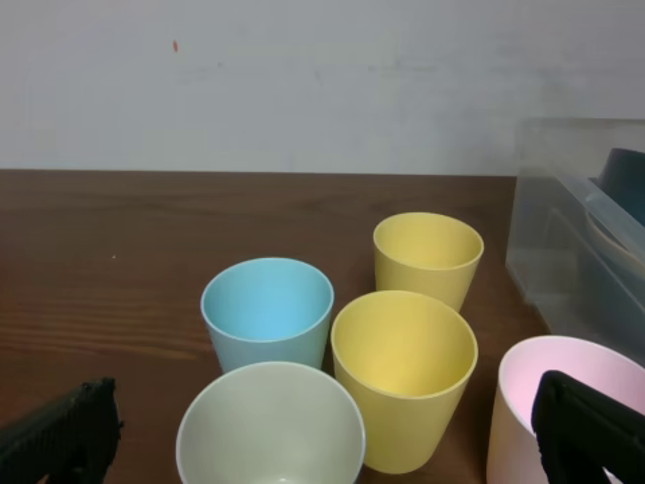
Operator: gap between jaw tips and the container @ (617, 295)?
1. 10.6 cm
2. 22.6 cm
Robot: 2. 22.6 cm
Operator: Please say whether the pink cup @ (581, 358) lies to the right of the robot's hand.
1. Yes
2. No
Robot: 1. Yes
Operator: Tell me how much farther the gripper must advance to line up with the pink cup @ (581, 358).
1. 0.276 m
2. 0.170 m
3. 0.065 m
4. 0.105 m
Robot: 4. 0.105 m
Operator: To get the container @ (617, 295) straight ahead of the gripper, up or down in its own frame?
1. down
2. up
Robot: 1. down
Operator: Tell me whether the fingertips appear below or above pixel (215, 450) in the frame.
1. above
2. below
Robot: 1. above
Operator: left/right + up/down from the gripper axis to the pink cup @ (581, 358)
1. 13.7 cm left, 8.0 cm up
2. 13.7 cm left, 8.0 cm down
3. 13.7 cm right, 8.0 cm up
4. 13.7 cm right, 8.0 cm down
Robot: 4. 13.7 cm right, 8.0 cm down
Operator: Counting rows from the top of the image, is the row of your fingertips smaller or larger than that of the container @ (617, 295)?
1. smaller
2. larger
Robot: 2. larger
